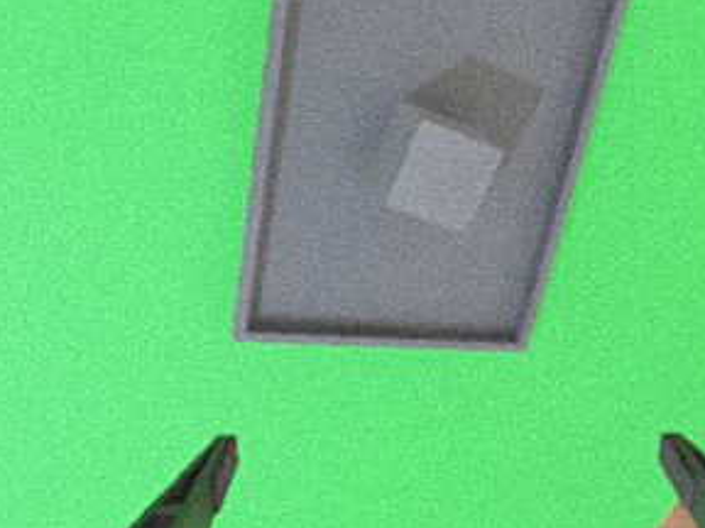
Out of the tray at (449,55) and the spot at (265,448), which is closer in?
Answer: the tray at (449,55)
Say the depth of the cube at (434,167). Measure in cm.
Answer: 35.7 cm
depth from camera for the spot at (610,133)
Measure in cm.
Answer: 42.4 cm
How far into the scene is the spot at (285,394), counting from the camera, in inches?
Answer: 18.4 in
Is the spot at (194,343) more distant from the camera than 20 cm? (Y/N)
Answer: Y
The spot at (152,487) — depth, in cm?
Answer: 48.2 cm
